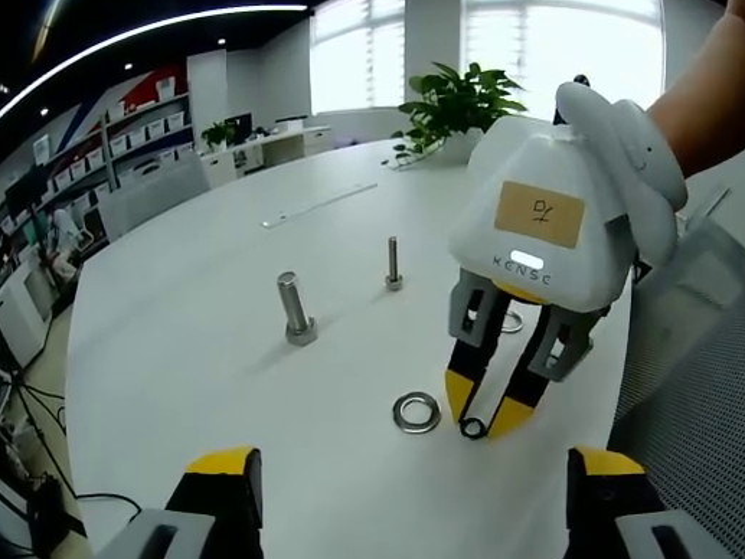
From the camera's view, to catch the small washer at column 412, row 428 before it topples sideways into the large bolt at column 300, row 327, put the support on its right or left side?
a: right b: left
b: left
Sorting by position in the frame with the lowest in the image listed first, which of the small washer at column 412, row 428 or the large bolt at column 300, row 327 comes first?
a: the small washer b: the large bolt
a: the small washer
